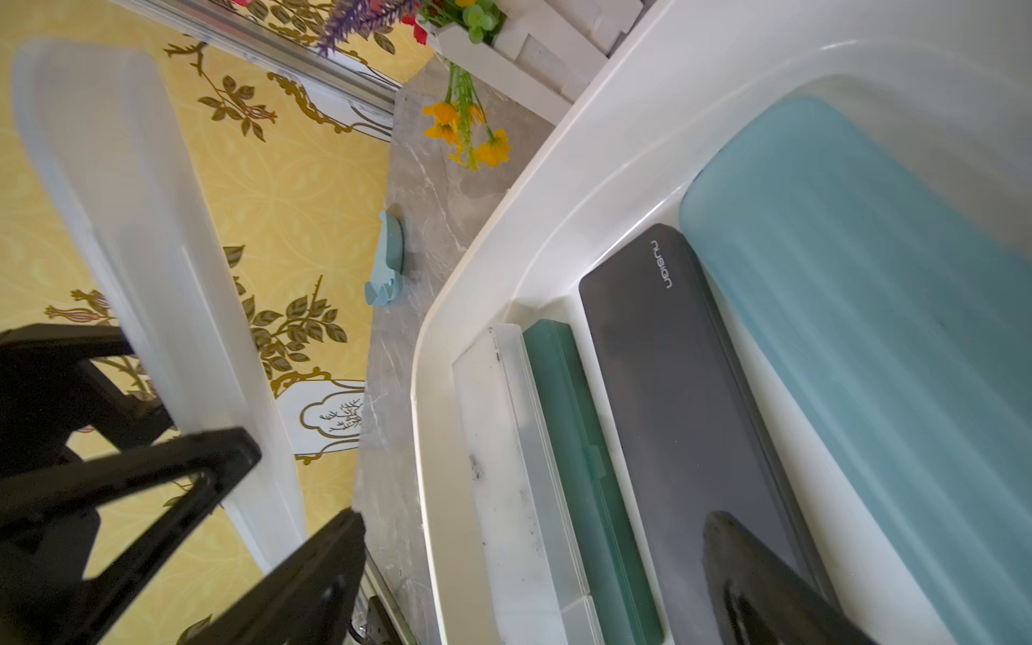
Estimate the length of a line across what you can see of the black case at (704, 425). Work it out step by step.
Actual size ≈ 7.2 cm
Edges: (624, 458), (756, 405)
Apparent size = √((756 - 624)² + (458 - 405)²) = 142 px
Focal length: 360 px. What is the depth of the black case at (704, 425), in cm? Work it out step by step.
Distance from the camera = focal length × actual size / apparent size = 360 × 7.2 / 142 = 18.3 cm
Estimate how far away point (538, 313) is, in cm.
30.6
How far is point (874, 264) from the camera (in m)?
0.136
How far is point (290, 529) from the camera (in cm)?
17.3
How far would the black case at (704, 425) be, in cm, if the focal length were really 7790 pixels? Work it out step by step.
Distance from the camera = focal length × actual size / apparent size = 7790 × 7.2 / 142 = 395.0 cm
